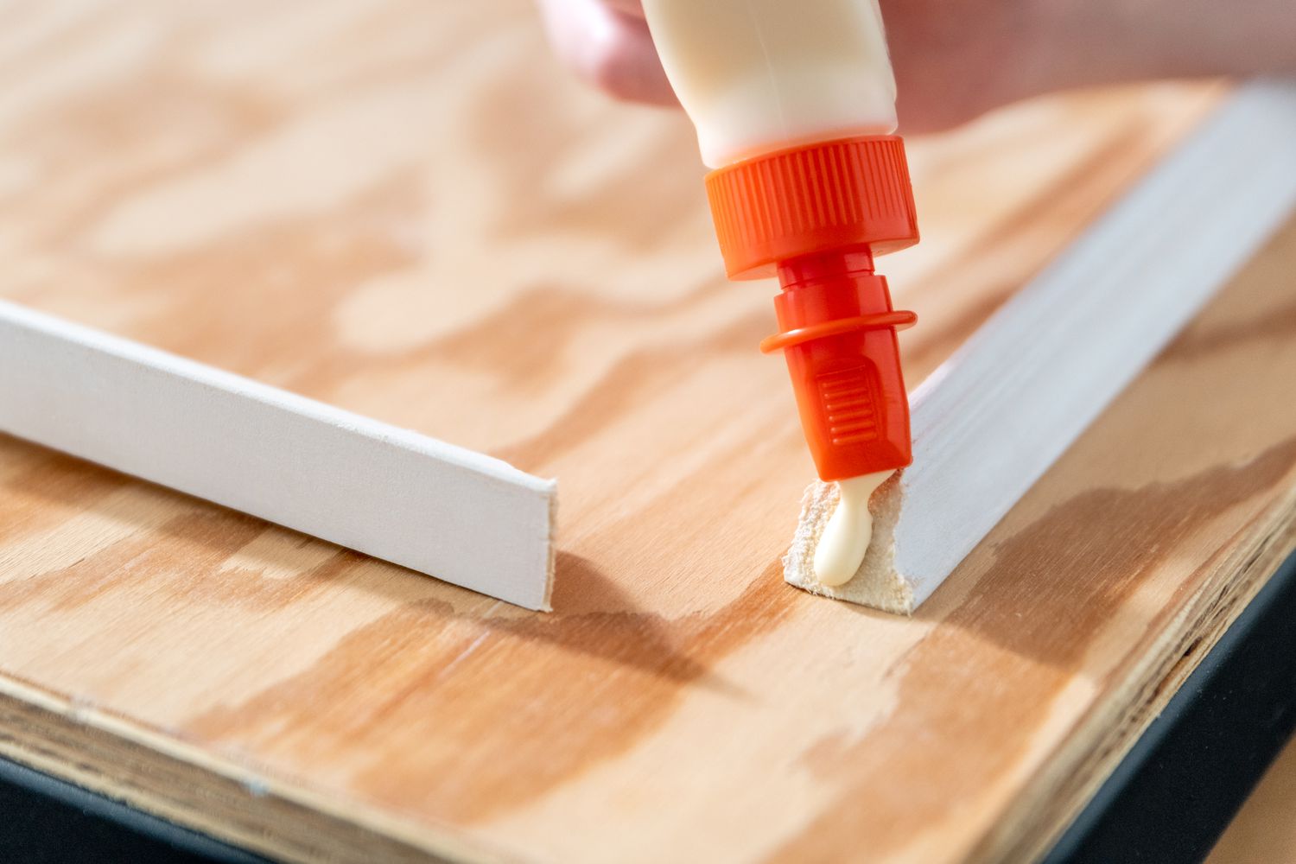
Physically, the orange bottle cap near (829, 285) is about 4.5 centimeters in length.
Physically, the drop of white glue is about 1.6 centimeters in length.
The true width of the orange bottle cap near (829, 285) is 2.6 centimeters.
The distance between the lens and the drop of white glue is 28.1 centimeters.
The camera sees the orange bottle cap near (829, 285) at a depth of 27.5 centimeters.
